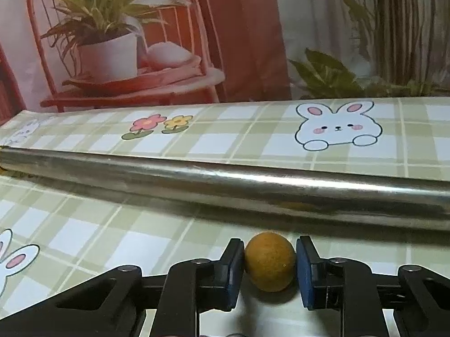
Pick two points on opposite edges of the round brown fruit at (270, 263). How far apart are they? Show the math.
Physical span ≈ 2.7 cm
Edge pixels: (270, 231), (270, 293)
Span in the image = 293 − 231 = 62 px
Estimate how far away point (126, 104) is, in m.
0.629
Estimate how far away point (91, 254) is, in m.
0.199
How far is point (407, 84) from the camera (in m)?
0.496
